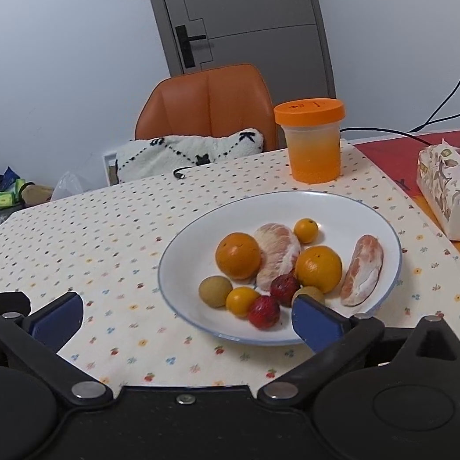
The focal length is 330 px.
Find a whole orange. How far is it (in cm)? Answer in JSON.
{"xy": [238, 256], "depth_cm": 27.3}
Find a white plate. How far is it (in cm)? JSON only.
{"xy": [343, 219], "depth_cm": 29.3}
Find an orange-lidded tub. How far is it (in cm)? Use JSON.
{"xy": [309, 124], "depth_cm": 38.9}
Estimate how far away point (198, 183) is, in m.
0.536
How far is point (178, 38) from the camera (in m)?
1.533
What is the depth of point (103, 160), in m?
1.851
